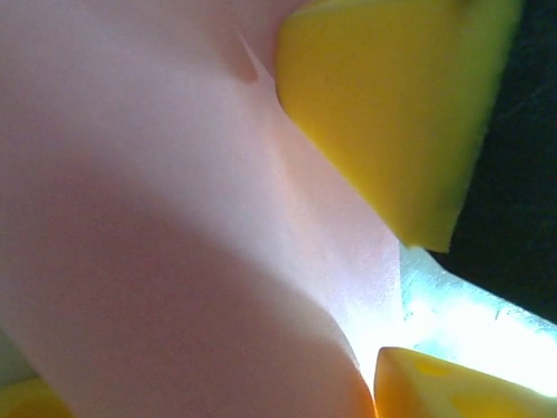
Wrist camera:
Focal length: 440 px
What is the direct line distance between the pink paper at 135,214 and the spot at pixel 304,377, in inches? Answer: around 1.8 inches
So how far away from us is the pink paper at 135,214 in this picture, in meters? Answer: around 0.072 meters
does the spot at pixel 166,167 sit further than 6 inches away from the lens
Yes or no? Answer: no
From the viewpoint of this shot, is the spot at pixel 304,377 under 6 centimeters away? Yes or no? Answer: no
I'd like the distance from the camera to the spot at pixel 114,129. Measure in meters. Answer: around 0.069 meters
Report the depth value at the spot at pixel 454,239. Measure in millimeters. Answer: around 58 millimeters
